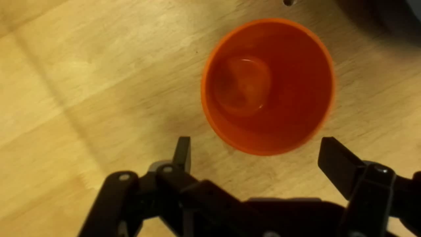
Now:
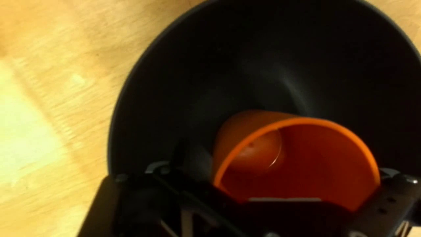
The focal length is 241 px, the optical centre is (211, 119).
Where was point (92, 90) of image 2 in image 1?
out of view
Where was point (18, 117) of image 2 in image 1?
out of view
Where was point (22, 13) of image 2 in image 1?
out of view
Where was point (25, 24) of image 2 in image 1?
out of view
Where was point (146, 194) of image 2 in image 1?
on the gripper
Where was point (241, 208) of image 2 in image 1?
on the gripper
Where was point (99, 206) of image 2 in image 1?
on the gripper
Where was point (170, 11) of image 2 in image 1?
out of view
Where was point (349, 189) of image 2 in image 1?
on the gripper
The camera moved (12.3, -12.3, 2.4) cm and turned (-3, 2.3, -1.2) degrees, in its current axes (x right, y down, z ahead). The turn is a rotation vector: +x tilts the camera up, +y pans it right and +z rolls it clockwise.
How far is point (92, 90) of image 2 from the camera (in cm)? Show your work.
Match in image 1: out of view, so can't triangulate
Depth ≈ 17.4 cm
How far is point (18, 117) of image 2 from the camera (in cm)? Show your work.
Match in image 1: out of view, so can't triangulate
Depth ≈ 17.4 cm
